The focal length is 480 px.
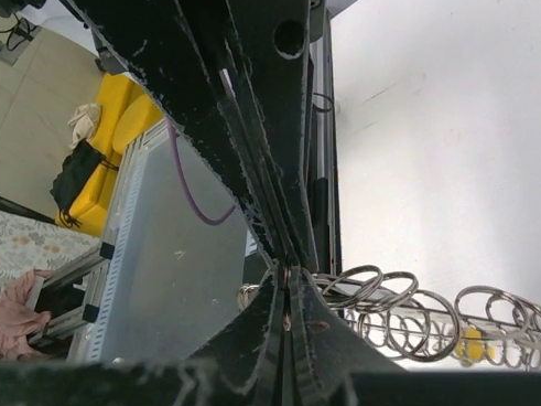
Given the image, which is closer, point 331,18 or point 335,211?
point 335,211

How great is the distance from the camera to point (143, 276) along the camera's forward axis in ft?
2.558

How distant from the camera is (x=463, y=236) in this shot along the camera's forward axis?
404 millimetres

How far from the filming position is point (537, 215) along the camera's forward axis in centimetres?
36.4

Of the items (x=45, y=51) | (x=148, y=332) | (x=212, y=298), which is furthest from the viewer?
(x=45, y=51)

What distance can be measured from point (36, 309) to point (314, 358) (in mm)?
1063

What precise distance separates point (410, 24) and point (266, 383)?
0.603 metres

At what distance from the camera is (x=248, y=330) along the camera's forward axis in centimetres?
9.3

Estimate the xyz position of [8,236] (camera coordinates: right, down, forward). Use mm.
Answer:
(-1282, 167, 2374)

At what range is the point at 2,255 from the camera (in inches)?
91.68

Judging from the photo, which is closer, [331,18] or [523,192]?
[523,192]

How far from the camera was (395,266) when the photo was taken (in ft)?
1.448

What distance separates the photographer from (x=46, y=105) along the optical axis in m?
2.816

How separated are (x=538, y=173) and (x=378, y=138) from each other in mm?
191

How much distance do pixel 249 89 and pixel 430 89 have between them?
0.446m

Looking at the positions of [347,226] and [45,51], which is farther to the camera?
[45,51]

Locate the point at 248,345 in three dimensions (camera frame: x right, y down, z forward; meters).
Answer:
(-0.004, 0.026, 0.085)

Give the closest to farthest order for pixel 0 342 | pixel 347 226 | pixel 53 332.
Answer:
pixel 347 226 < pixel 53 332 < pixel 0 342

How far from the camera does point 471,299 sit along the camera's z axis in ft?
1.218

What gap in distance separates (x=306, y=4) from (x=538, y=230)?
0.329 meters

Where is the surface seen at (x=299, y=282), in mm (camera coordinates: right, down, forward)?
(8, 22, 128)

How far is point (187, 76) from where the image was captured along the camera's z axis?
113mm

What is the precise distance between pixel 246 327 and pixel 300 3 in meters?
0.070
